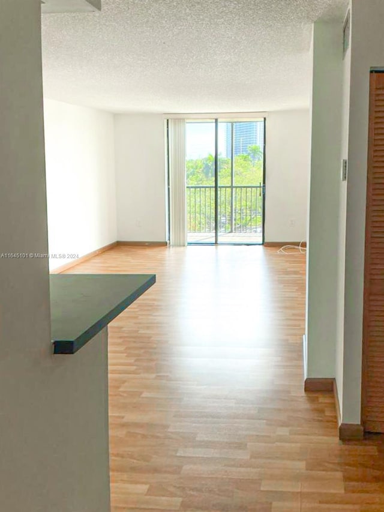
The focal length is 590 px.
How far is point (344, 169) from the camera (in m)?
3.027
